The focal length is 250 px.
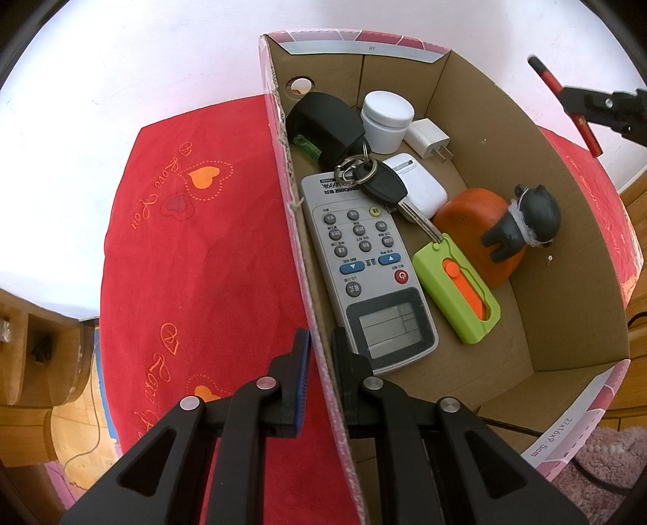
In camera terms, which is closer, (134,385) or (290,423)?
(290,423)

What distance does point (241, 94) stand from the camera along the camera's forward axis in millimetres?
257

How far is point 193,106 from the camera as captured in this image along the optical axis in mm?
242

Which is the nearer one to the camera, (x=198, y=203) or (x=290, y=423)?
(x=290, y=423)

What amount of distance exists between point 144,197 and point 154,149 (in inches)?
2.66

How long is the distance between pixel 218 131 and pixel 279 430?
0.27 meters

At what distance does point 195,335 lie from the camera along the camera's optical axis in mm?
153

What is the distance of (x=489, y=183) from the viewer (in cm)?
19.5

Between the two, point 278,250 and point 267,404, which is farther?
point 278,250

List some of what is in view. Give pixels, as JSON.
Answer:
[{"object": "white jar", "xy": [385, 117]}, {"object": "charger plug", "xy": [428, 137]}, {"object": "lighter", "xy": [585, 131]}, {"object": "grey remote", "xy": [364, 263]}, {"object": "black pouch", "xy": [323, 120]}, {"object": "car key", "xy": [380, 186]}]

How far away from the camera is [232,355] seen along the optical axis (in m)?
0.15

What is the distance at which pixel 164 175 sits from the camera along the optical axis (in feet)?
0.65

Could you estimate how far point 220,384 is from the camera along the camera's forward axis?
0.464ft

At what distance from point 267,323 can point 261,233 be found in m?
0.07

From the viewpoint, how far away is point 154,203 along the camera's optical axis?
0.19 meters

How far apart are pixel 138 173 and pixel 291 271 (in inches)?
7.85

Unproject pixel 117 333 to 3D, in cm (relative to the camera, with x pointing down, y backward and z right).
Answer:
(5.9, -14.5, -16.7)

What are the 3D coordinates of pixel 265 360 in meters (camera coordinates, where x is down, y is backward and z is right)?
(0.063, -0.148, -0.036)
